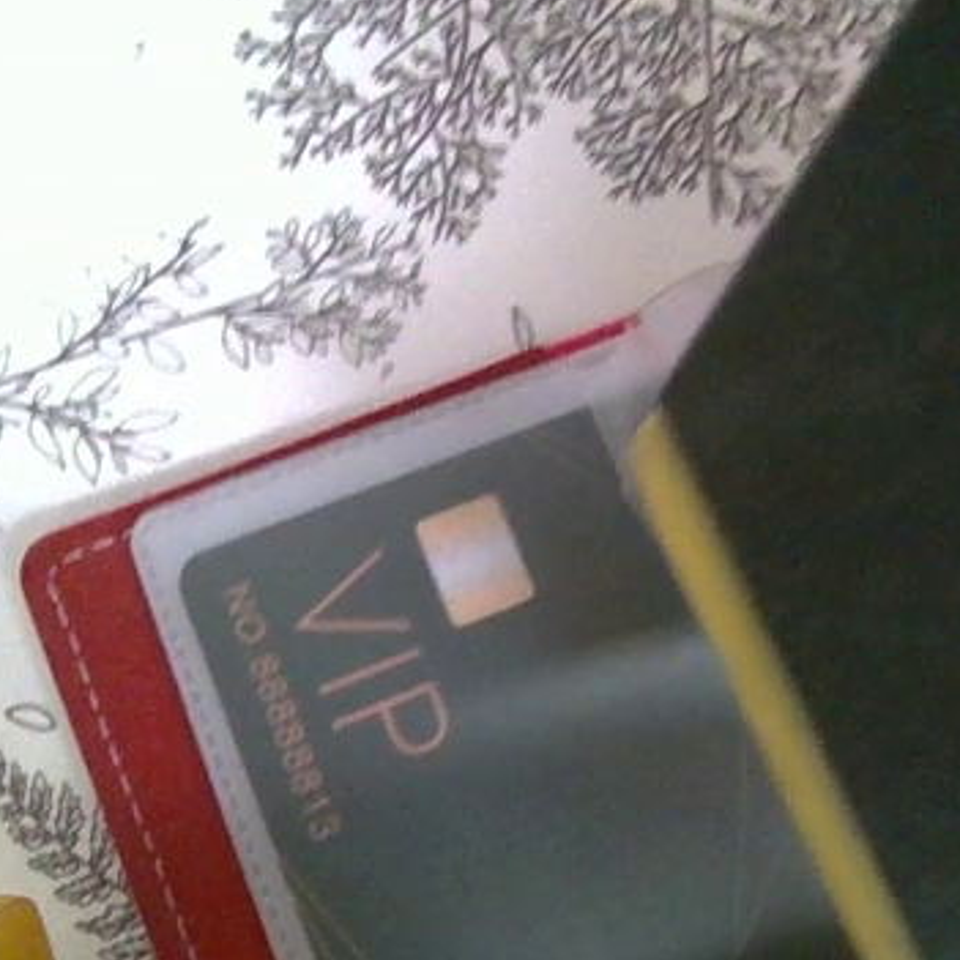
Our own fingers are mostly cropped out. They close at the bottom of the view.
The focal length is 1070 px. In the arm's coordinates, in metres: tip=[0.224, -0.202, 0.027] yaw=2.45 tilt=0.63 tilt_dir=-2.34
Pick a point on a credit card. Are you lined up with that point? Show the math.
Credit card: at (496, 849)
Where the gripper would land if lowered straight down: (575, 926)
Error right in the picture: about -0.007 m
Error up in the picture: about 0.007 m
Picture right, in the arm's axes = (cos(yaw), sin(yaw)) = (cos(2.45), sin(2.45)) = (-0.770, 0.638)
Picture up, in the arm's axes = (-sin(yaw), cos(yaw)) = (-0.638, -0.770)
Move = error right * picture right + error up * picture up = -0.007 * (-0.770, 0.638) + 0.007 * (-0.638, -0.770) = (0.001, -0.010) m
Goal = tip + move = (0.224, -0.202) + (0.001, -0.010) = (0.225, -0.212) m
Distance to move = sqrt(0.001^2 + (-0.010)^2) = 0.010 m
Lined up (within 0.02 m)? 0.010 < 0.02, so yes
